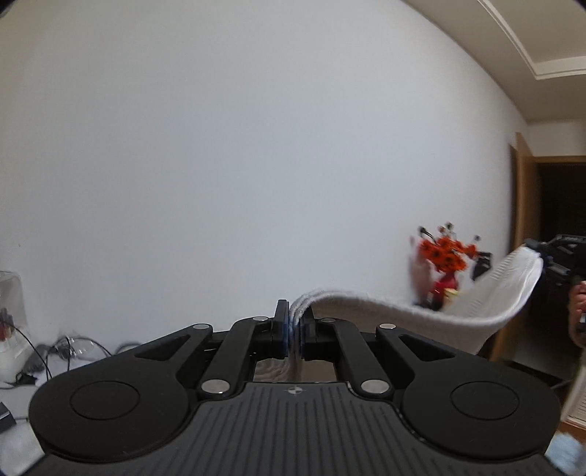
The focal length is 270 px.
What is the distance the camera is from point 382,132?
0.900 m

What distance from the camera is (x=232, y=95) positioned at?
693 mm

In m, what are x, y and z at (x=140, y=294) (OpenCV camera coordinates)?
(-0.424, 0.143, 0.663)

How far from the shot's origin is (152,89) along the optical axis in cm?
60.1

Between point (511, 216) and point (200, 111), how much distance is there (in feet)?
6.106

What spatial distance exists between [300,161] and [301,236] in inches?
8.85

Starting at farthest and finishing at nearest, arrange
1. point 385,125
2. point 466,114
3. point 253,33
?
point 466,114 > point 385,125 > point 253,33

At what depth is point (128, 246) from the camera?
0.634m

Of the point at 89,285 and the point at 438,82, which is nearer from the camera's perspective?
the point at 89,285

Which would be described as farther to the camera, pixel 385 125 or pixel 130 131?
pixel 385 125

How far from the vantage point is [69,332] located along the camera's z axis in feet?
1.869

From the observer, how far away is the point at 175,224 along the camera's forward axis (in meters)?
0.682

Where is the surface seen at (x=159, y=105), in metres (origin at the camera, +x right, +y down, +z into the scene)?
(-0.369, -0.374, 0.618)

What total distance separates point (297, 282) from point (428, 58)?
46.63 inches

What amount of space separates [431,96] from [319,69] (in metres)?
0.569

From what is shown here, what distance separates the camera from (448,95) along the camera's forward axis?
40.80 inches

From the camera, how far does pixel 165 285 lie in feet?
2.265

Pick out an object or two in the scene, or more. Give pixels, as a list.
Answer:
- white garment (403, 315)
